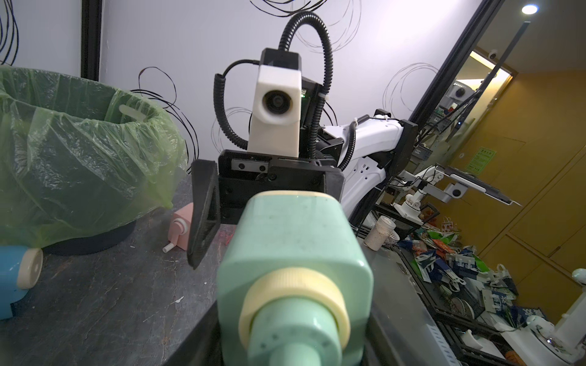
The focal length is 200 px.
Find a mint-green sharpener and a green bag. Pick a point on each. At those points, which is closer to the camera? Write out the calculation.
Mint-green sharpener: pixel (294, 281), depth ≈ 5.8 cm
Green bag: pixel (92, 164), depth ≈ 26.5 cm
Depths: 5.8 < 26.5
Answer: mint-green sharpener
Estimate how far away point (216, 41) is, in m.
0.620
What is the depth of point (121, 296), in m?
0.340
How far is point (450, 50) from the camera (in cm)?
62.6
